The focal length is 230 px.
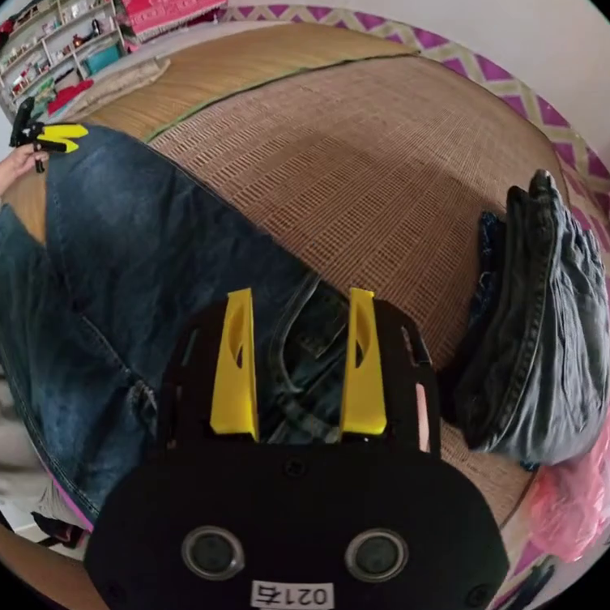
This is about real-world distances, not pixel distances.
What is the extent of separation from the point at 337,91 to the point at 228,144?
332 millimetres

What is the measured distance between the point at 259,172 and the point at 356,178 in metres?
0.143

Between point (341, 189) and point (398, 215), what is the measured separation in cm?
8.7

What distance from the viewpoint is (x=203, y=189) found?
259 mm

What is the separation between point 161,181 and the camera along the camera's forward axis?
0.824 feet

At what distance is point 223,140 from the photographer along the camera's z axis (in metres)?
0.315

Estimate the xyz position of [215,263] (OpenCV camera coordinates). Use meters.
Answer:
(-0.094, -0.043, 0.228)

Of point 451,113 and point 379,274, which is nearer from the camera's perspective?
point 379,274

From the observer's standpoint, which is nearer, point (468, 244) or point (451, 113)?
point (468, 244)

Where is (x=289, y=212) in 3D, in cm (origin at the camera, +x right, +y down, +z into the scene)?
(-1.9, -11.7, 27.6)

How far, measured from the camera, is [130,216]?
0.232 metres

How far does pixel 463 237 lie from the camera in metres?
0.286

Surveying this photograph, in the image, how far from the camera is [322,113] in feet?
1.175

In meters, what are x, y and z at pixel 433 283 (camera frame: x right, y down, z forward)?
(0.162, -0.026, 0.262)

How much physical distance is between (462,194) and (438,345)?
277 mm

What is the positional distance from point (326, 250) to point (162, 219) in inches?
8.07

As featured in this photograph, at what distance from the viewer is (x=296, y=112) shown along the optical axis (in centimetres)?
35.4

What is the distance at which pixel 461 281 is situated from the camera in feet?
0.869

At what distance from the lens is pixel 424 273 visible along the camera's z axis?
26.4cm

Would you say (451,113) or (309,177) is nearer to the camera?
(309,177)

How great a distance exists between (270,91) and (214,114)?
15.6 centimetres
